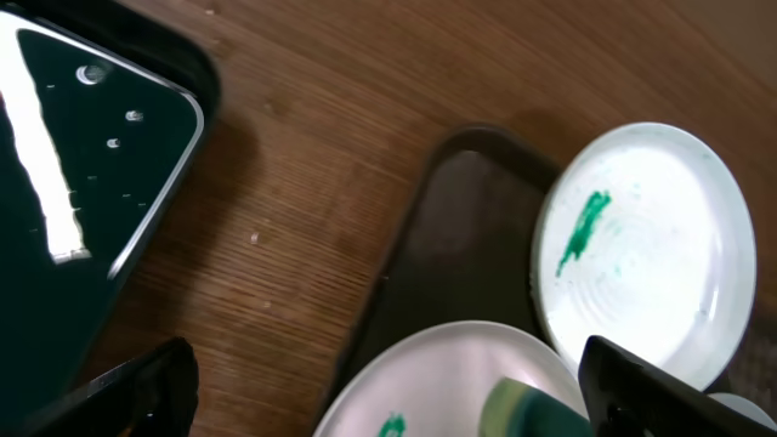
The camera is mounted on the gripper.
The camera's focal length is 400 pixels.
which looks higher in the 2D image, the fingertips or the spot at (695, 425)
the fingertips

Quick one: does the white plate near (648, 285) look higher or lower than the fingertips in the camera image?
higher

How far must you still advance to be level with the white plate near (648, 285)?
166 mm

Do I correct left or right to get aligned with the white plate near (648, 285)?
right

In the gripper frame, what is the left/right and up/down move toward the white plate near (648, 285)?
192 mm right; 98 mm down

